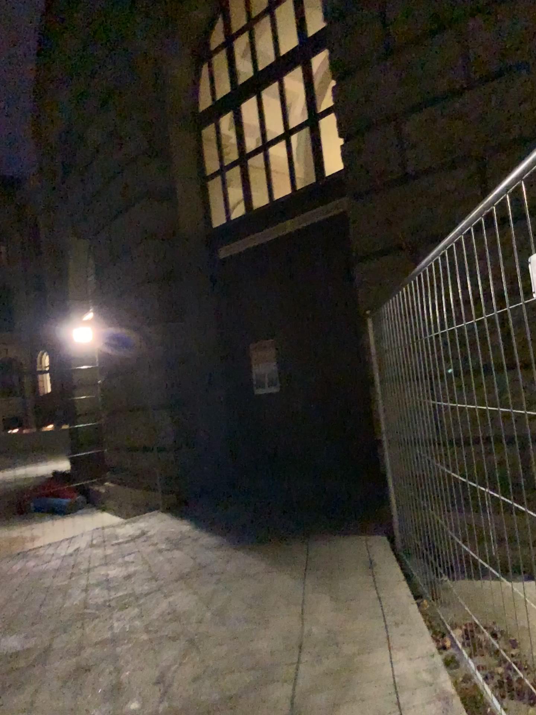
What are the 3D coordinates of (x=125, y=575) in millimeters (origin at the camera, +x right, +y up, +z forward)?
(-1045, -1670, 4414)

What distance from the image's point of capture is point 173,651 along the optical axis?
10.1 feet

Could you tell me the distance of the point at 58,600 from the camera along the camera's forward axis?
13.4 feet

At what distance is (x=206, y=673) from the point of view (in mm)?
2791

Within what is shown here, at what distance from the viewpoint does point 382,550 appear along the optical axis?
13.8ft

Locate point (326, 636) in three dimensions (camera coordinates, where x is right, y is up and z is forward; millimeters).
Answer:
(304, -1455, 3023)

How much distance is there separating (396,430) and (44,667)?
2.39 metres

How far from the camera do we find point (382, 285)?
471 cm

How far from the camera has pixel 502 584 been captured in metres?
1.97

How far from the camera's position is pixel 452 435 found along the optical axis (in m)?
2.33

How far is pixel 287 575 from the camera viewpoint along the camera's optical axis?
395 cm

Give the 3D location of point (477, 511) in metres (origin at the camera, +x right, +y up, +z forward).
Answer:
(0.75, -0.57, 2.11)

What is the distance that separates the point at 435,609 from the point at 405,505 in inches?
34.2

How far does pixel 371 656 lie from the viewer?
109 inches
